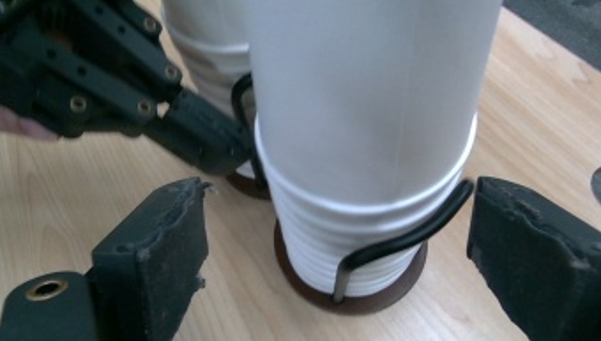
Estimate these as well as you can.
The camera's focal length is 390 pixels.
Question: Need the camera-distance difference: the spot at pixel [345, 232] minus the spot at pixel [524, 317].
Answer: about 2.9 inches

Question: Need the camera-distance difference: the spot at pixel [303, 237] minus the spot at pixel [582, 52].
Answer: about -40.9 inches

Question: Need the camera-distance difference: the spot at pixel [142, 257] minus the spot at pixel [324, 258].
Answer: about -4.7 inches

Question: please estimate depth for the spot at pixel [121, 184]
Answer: about 12.6 inches

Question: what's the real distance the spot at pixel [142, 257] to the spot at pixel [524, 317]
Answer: about 3.0 inches

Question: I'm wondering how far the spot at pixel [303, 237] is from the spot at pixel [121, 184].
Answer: about 8.2 inches

